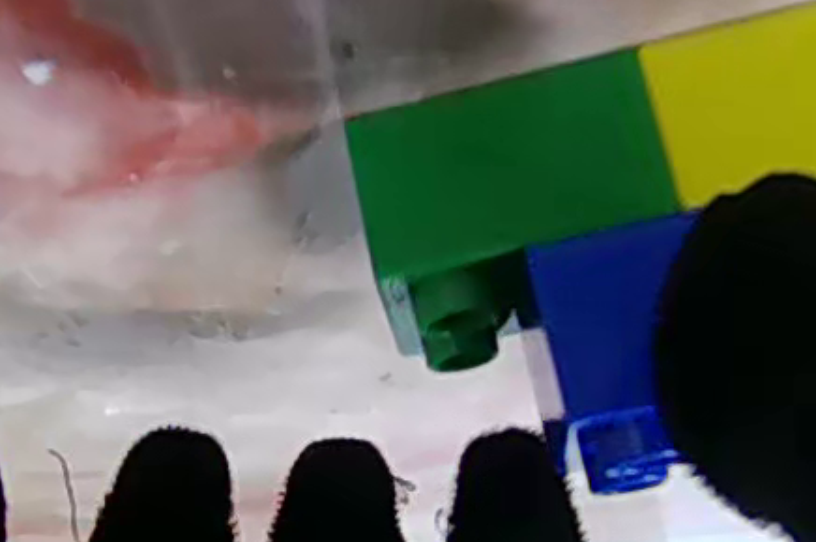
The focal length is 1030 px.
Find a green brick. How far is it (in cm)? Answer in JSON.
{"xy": [510, 171], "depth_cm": 11.0}
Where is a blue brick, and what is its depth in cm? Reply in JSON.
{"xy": [616, 316], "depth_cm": 10.6}
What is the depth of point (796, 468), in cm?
7.2
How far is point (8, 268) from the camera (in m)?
0.14
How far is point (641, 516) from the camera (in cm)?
57.0
